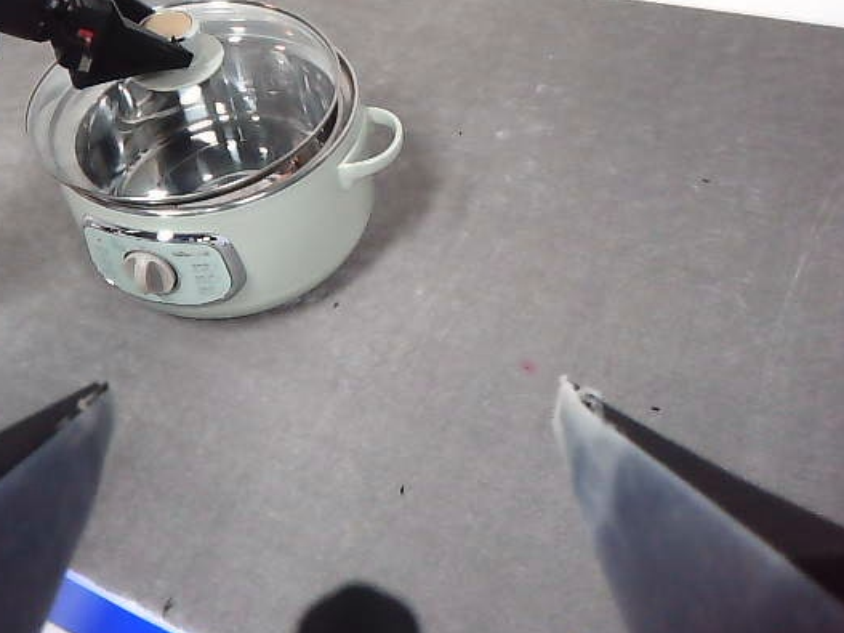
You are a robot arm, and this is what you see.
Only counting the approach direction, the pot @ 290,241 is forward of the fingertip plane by 0.371 m.
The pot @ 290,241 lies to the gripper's left.
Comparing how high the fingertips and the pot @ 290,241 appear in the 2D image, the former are lower.
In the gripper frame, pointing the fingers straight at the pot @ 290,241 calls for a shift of 0.041 m left and 0.100 m down.
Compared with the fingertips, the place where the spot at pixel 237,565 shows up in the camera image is lower.
